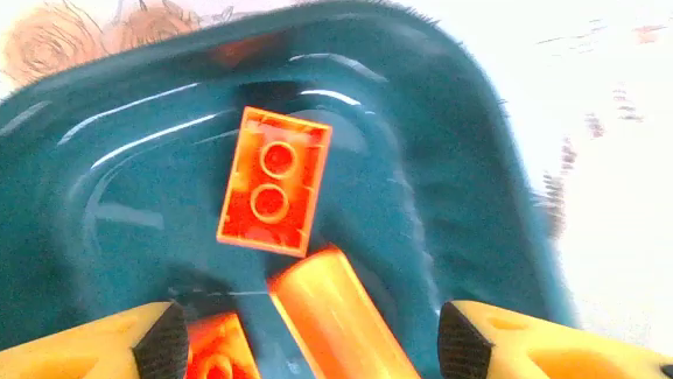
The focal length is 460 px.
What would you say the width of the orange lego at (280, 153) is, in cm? 3 cm, roughly.
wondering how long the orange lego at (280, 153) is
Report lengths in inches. Around 2 in, longest side.
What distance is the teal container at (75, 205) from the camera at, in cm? Depth: 17 cm.
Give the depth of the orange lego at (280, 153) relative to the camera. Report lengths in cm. Roughly 16 cm.
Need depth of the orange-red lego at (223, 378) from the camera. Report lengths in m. I'd estimate 0.16 m.
